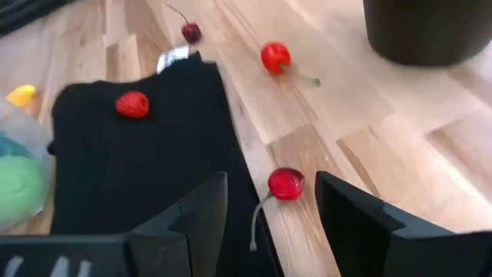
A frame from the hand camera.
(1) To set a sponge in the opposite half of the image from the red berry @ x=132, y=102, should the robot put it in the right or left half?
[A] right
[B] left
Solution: A
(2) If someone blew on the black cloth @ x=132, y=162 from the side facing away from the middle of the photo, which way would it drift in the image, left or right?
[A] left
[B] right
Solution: B
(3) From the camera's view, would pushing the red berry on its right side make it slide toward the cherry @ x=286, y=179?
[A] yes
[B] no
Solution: B
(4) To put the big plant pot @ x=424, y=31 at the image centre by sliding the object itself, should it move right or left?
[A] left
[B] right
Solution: A
